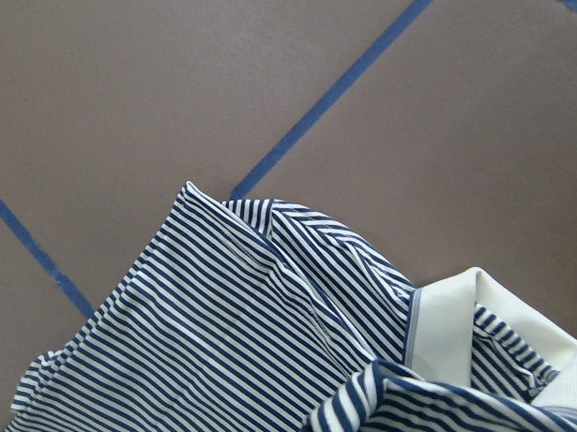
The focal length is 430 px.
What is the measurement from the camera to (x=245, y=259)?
0.959 ft

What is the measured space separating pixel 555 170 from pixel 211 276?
0.24 meters

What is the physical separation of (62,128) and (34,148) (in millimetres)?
28

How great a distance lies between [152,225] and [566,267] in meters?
0.28

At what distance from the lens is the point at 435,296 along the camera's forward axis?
26.6cm

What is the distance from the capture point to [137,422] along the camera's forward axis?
0.980 ft

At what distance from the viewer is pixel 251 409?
283mm

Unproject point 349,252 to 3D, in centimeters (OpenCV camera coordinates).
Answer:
(4.0, 2.4, 28.1)

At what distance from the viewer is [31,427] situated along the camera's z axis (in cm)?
30.7

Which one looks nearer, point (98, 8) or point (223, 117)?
point (223, 117)

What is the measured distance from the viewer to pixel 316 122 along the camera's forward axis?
0.31 meters

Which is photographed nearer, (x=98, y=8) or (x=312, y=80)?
(x=312, y=80)

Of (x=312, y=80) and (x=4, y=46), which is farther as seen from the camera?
(x=4, y=46)

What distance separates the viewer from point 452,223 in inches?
11.23

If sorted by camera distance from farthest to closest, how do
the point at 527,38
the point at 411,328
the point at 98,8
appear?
1. the point at 98,8
2. the point at 527,38
3. the point at 411,328

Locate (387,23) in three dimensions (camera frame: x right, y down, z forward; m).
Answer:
(0.071, -0.138, 0.311)

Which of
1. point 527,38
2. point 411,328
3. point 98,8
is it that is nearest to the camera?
point 411,328

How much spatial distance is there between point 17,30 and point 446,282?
39.4cm

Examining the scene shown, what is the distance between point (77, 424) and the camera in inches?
11.92

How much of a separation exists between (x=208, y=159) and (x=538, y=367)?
0.25 meters

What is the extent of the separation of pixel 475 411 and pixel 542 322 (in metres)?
0.08

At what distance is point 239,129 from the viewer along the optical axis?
0.32 m

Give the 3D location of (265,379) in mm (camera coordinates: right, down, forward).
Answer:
(-15, 108, 284)
